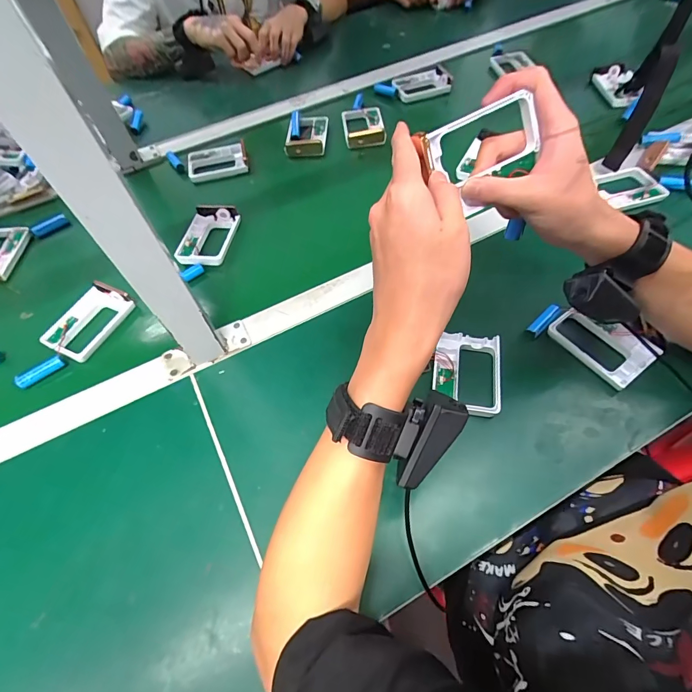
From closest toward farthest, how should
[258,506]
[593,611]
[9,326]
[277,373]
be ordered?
[593,611] → [258,506] → [277,373] → [9,326]

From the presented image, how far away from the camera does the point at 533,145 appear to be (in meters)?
0.302

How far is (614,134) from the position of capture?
685 millimetres

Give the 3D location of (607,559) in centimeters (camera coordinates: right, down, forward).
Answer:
(21.4, 17.4, 31.8)

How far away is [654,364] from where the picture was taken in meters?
0.404

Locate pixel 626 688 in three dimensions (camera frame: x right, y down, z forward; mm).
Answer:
(121, 148, 168)

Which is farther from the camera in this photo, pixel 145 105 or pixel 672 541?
pixel 145 105

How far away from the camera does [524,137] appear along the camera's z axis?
0.302 metres

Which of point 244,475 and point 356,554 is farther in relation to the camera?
point 244,475

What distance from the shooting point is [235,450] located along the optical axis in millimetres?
390

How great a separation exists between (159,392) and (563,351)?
0.447 meters

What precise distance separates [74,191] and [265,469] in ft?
0.895

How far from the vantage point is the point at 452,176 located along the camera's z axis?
60.0 centimetres

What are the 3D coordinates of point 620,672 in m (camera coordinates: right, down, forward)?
(0.126, 0.150, 0.178)

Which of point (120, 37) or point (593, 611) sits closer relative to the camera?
point (593, 611)

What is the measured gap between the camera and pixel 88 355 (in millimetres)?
470

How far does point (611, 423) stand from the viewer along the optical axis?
390mm

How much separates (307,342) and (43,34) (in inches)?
21.98

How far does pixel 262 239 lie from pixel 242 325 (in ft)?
0.781

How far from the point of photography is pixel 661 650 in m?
0.221

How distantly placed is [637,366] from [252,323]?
1.394ft

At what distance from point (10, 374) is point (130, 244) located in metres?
0.311

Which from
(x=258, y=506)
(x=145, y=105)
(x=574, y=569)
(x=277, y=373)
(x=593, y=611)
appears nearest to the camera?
(x=593, y=611)
